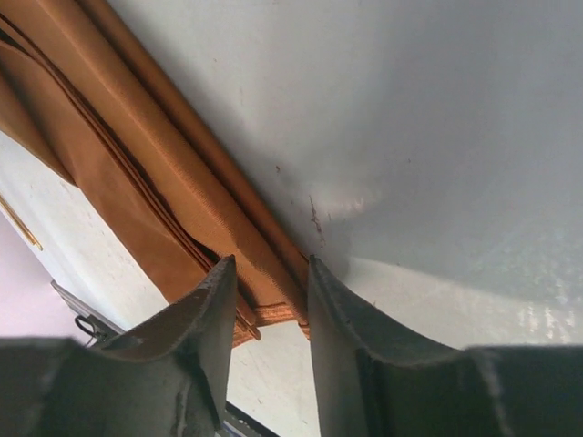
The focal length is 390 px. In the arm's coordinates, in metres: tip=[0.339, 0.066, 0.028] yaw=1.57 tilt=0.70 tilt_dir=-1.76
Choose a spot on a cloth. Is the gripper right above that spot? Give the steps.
Cloth: at (61, 79)
Going straight down, the gripper lands at: (301, 235)
Gap right in the picture ~ -0.141 m
Gap up in the picture ~ 0.030 m
Picture right, in the arm's axes = (cos(yaw), sin(yaw)) = (cos(1.57), sin(1.57)) = (0.001, 1.000)
Picture up, in the arm's axes = (-sin(yaw), cos(yaw)) = (-1.000, 0.001)
Move = gap right * picture right + gap up * picture up = -0.141 * (0.001, 1.000) + 0.030 * (-1.000, 0.001) = (-0.030, -0.141) m
Target = tip + move = (0.339, 0.066) + (-0.030, -0.141) = (0.309, -0.075) m
Distance to move = sqrt((-0.030)**2 + (-0.141)**2) = 0.144 m
Lined up (within 0.02 m)? 0.144 >= 0.02, so no
